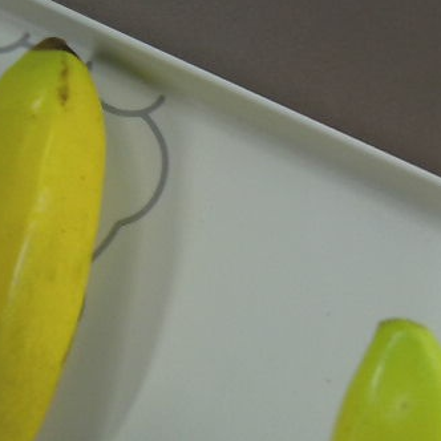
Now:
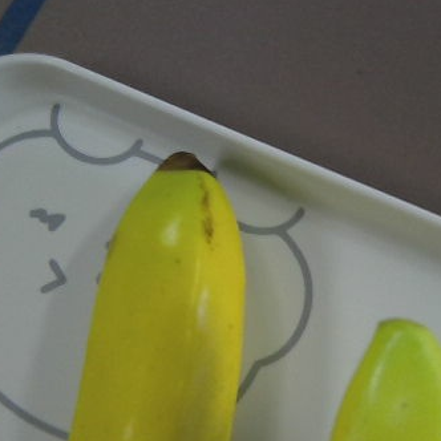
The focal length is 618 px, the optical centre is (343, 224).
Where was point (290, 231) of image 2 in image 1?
[151, 114]
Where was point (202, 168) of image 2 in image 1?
[68, 49]
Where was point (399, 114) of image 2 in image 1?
[254, 20]
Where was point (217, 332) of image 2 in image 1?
[67, 180]
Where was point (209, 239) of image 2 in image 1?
[63, 103]
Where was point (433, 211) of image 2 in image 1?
[277, 103]
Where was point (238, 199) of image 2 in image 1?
[109, 86]
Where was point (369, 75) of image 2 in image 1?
out of view
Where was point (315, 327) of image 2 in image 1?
[168, 195]
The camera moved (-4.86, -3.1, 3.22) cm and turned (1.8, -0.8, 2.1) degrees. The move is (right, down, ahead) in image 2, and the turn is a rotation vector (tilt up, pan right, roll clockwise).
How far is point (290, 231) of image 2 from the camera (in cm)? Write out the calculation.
Match in image 1: (151, 114)
Lens distortion: small
Without the rotation = (151, 114) rotated by (-1.8, 0.8, -2.1) degrees = (158, 141)
Disparity in x = 158 - 290 = -132 px
Pixels from centre = 158 - 343 = -185 px
Depth = (focal length * move right - pixels from centre * move ahead) / disparity = (618 * (-4.86) - (-185) * 3.22) / (-132) = (-3003.48 - (-595.7)) / (-132) = -2407.78 / (-132) = 18.2 cm
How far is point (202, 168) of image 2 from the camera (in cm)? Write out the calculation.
Match in image 1: (68, 49)
Lens distortion: small
Without the rotation = (68, 49) rotated by (-1.8, 0.8, -2.1) degrees = (75, 81)
Disparity in x = 75 - 202 = -127 px
Pixels from centre = 75 - 343 = -268 px
Depth = (focal length * move right - pixels from centre * move ahead) / disparity = (618 * (-4.86) - (-268) * 3.22) / (-127) = (-3003.48 - (-862.96)) / (-127) = -2140.52 / (-127) = 16.9 cm
